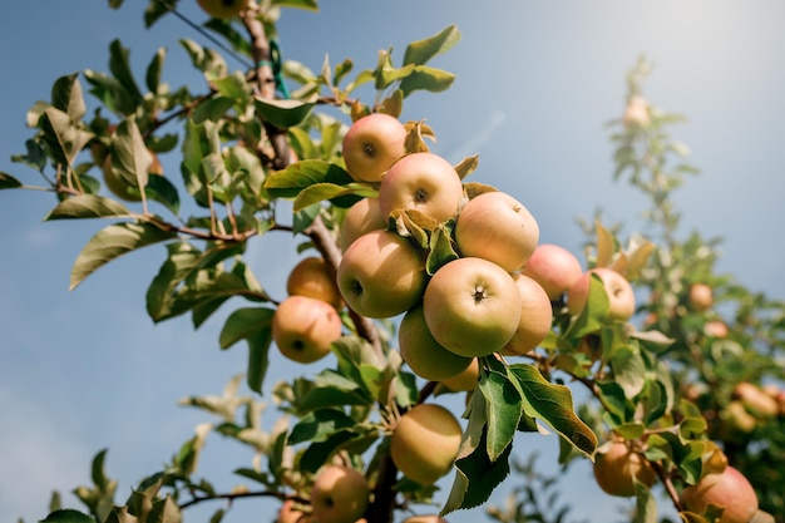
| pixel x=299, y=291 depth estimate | 28.8 in. |
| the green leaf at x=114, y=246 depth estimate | 26.2 in. |
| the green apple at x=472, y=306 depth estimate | 16.9 in. |
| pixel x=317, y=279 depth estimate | 29.0 in. |
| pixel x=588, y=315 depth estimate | 24.7 in. |
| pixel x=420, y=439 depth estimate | 23.2 in. |
